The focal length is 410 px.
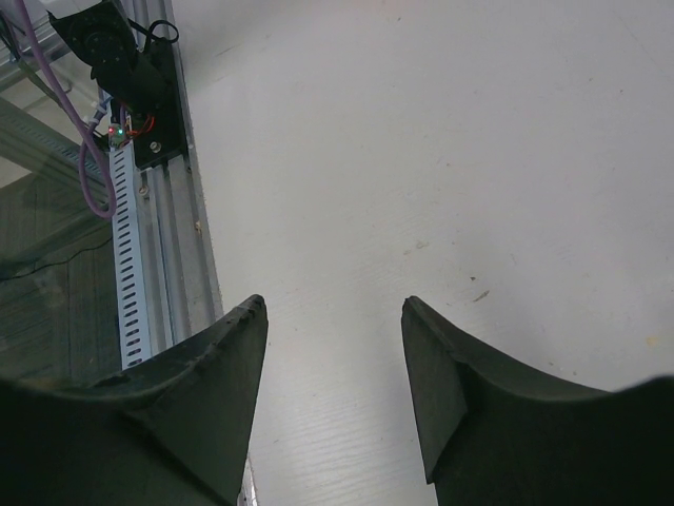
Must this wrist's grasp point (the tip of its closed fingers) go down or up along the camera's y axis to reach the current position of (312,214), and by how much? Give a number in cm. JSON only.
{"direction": "up", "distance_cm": 5.9}

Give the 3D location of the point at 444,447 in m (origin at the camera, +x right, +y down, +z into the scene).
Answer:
(0.024, 0.043, 0.092)

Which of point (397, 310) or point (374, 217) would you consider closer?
point (397, 310)

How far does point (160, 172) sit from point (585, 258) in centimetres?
45.5

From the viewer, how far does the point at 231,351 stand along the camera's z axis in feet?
0.321

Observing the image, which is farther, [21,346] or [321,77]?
[21,346]

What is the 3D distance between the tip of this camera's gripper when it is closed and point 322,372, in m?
0.223

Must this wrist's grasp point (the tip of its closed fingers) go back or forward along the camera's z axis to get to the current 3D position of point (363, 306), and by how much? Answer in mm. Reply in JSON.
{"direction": "forward", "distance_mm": 214}

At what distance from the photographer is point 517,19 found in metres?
0.404

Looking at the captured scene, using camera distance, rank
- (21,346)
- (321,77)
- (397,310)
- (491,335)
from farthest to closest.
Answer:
(21,346)
(321,77)
(397,310)
(491,335)

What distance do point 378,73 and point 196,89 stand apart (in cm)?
23.8

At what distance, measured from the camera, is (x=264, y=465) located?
13.64 inches

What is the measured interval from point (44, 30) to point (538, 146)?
758 millimetres

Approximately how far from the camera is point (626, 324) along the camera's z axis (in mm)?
298

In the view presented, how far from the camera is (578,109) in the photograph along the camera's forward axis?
358 millimetres

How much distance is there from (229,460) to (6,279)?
1.637 metres

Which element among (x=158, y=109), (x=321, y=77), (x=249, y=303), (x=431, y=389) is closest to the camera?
(x=431, y=389)

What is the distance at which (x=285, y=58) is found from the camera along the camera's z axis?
0.485 meters

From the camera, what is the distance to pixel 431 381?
10.4cm

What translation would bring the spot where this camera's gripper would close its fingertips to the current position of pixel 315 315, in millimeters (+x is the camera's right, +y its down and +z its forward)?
(-20, 37, 225)

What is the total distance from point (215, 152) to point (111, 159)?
164mm

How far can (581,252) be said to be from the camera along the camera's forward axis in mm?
322

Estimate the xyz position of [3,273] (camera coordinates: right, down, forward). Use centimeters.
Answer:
(-110.6, 5.8, 133.9)

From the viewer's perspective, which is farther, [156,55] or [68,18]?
[156,55]

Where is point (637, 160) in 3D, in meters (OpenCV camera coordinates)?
(0.243, -0.077, 0.330)

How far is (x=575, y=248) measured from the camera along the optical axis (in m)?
0.324

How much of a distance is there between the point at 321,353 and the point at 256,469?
0.367 ft
